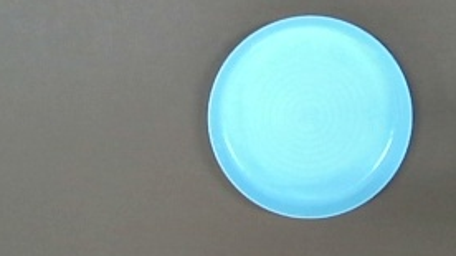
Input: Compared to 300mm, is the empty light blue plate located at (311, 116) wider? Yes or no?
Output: no
